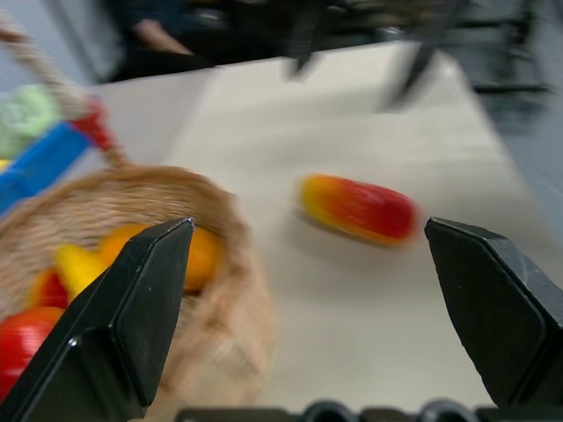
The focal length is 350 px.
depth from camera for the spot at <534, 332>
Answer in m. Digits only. 0.06
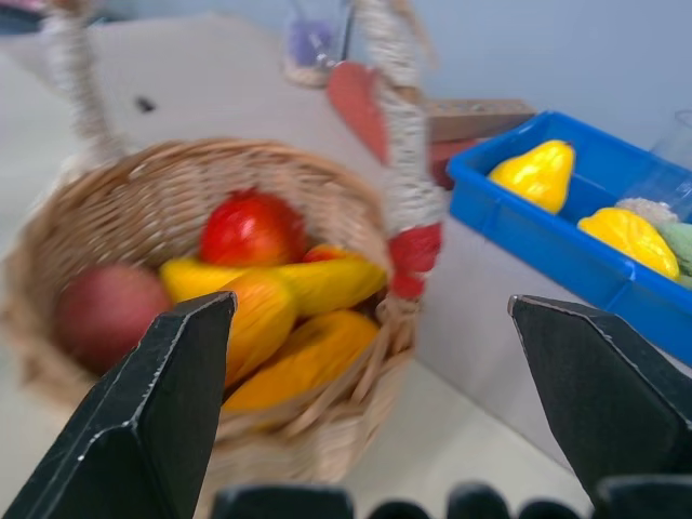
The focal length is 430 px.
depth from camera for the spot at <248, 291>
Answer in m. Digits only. 0.21
